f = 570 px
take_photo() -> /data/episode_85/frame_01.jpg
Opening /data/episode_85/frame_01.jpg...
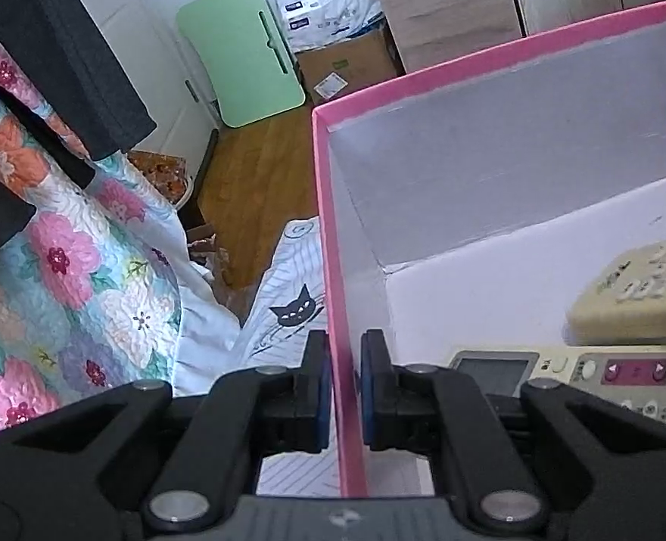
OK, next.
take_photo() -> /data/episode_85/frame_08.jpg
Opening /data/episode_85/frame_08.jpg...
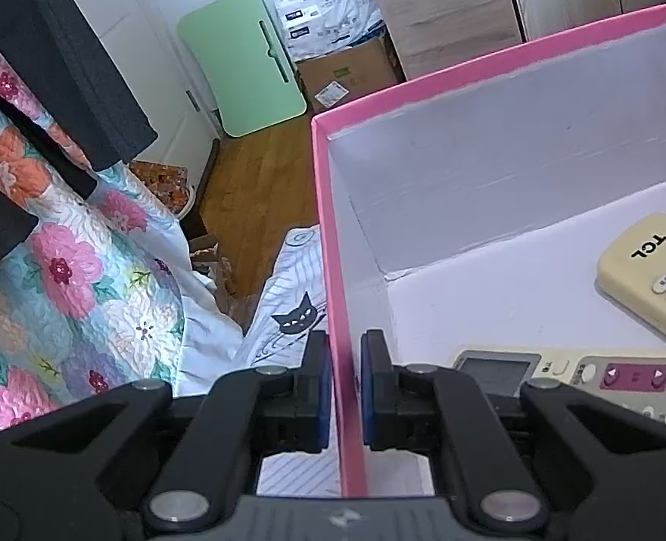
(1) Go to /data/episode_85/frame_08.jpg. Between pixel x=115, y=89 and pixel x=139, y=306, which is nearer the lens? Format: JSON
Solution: {"answer": "pixel x=115, y=89"}
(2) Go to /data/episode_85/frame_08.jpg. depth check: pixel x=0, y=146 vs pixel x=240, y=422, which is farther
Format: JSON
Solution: {"answer": "pixel x=0, y=146"}
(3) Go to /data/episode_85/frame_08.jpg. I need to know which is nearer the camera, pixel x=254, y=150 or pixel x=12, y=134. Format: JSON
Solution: {"answer": "pixel x=12, y=134"}
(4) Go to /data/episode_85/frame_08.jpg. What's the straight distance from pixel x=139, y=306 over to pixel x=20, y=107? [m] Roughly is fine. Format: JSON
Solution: {"answer_m": 0.4}
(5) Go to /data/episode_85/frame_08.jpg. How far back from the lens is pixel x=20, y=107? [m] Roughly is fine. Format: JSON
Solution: {"answer_m": 0.8}
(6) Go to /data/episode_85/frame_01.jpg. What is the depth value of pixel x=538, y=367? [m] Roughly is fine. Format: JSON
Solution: {"answer_m": 0.2}
